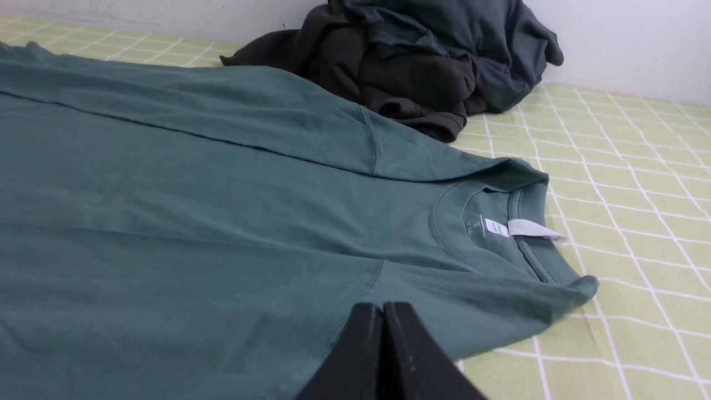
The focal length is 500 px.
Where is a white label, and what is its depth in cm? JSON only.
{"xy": [522, 226], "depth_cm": 41.8}
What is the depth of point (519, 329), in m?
0.324
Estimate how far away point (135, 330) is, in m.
0.289
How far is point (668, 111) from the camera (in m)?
0.687
